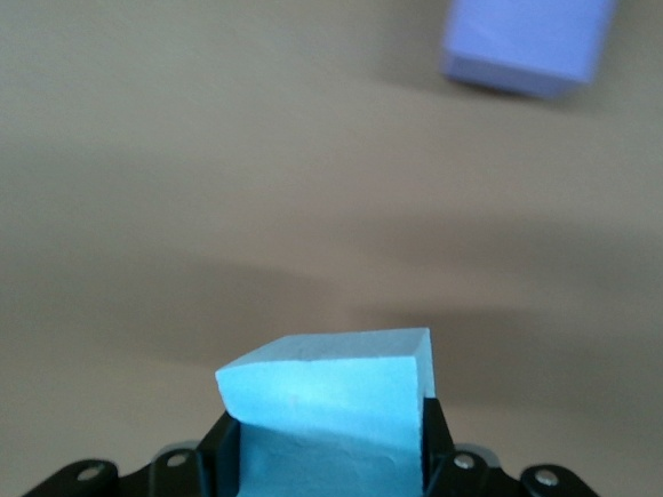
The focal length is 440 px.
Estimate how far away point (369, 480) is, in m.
0.130
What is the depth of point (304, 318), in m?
0.286
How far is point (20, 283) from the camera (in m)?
0.299
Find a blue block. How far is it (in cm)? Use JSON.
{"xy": [527, 38], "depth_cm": 18.2}
